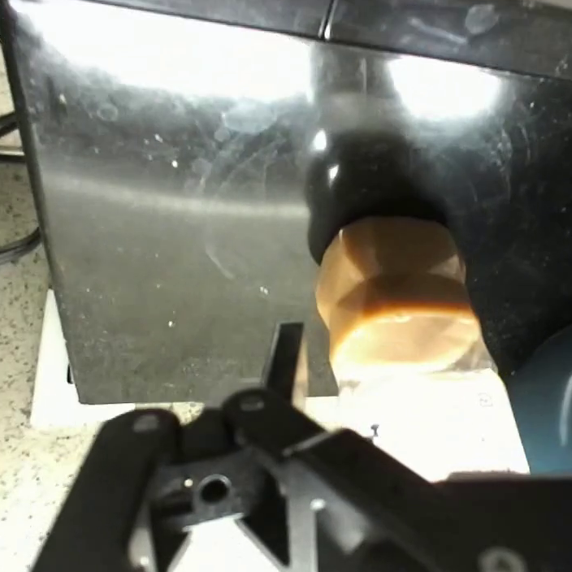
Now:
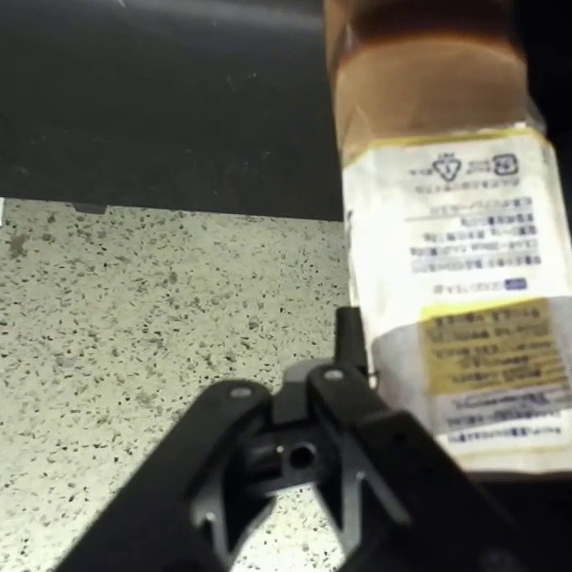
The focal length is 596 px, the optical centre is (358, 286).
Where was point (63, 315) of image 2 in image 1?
hidden
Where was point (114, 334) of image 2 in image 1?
hidden
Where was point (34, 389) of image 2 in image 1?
hidden
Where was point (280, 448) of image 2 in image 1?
on the gripper
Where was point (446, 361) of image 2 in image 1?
hidden
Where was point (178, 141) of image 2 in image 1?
hidden
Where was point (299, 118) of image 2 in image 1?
hidden
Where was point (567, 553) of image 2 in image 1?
on the gripper
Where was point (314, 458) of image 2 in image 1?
on the gripper
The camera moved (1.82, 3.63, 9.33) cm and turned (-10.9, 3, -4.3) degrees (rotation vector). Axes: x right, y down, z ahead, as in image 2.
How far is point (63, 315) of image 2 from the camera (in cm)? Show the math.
Match in image 1: hidden, so can't triangulate
Estimated depth ≈ 36.4 cm
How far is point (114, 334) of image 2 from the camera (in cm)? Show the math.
Match in image 1: hidden, so can't triangulate
Estimated depth ≈ 37.1 cm
